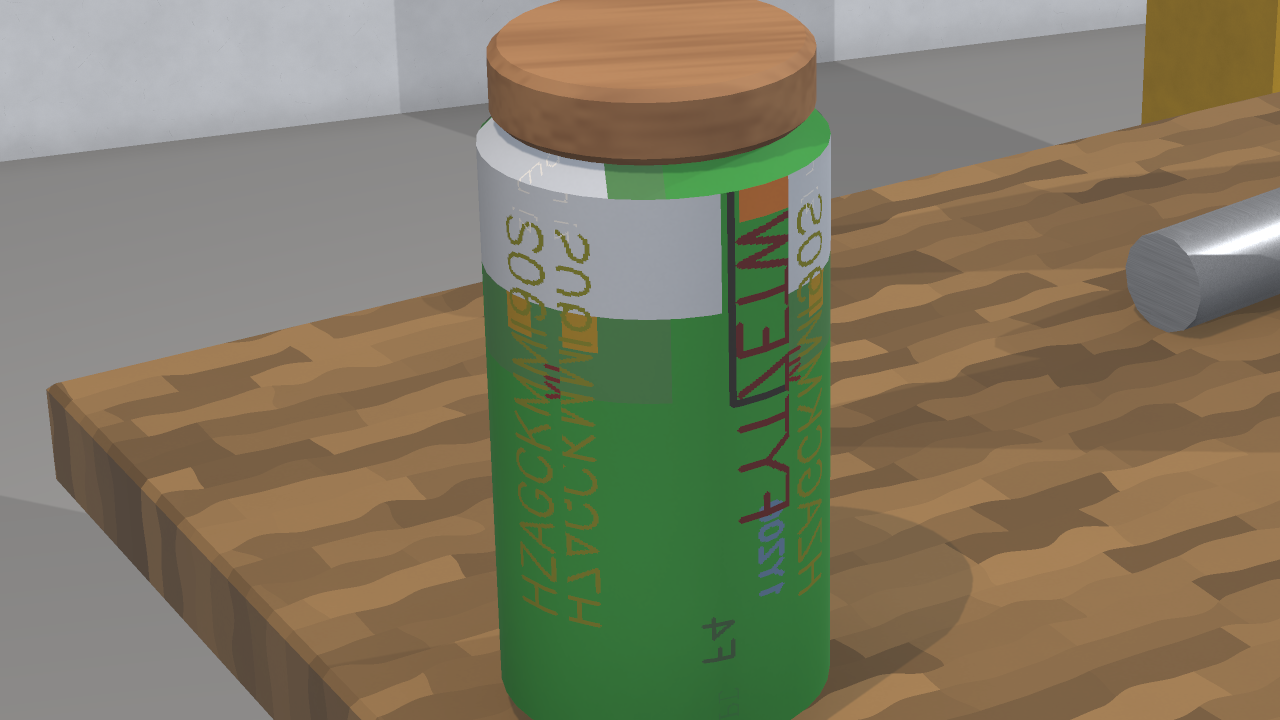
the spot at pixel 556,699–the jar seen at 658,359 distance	8.2cm
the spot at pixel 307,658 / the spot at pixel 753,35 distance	17.7cm
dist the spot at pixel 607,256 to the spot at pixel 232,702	162.0cm
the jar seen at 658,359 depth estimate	59.6cm
